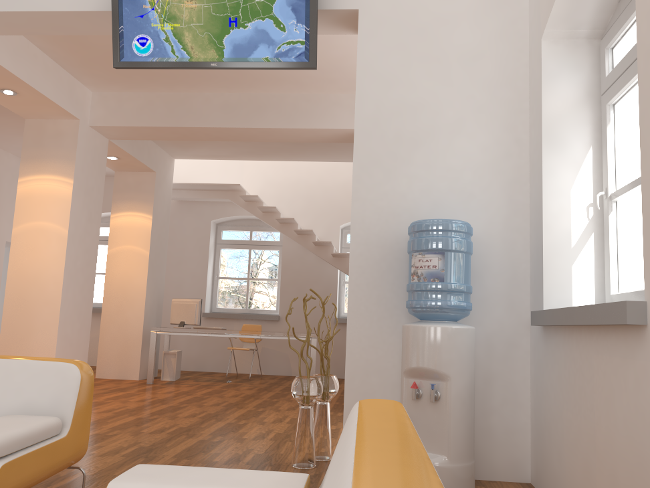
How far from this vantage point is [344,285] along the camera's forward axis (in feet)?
34.4

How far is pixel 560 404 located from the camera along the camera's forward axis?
2.96 metres

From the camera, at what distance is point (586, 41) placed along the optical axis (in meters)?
3.51

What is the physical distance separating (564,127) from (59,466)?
10.3 feet

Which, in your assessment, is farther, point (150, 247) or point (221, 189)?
point (221, 189)

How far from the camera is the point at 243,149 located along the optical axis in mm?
8778

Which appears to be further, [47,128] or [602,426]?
[47,128]

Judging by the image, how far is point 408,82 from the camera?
3.90m

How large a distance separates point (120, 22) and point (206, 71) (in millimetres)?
2115

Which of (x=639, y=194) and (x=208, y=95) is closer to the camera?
(x=639, y=194)

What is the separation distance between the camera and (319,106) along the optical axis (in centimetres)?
650

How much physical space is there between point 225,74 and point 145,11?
7.13 feet

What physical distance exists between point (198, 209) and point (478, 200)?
24.9 ft

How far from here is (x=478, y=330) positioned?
3.64 m

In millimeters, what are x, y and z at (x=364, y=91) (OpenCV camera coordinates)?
(263, -1008, 3919)

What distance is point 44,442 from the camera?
2424mm

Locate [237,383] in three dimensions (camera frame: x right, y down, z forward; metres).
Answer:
(-1.25, 1.99, 8.50)

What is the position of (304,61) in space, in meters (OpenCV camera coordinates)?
(-0.13, -1.20, 3.91)

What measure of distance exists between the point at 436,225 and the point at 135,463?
7.49 ft

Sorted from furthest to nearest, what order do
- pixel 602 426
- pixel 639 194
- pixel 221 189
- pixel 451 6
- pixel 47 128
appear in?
pixel 221 189 > pixel 47 128 > pixel 451 6 > pixel 639 194 > pixel 602 426

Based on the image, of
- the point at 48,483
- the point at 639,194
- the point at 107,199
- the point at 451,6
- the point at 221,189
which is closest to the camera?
the point at 48,483

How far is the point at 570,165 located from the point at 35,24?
12.8ft

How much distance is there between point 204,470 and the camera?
1772 millimetres
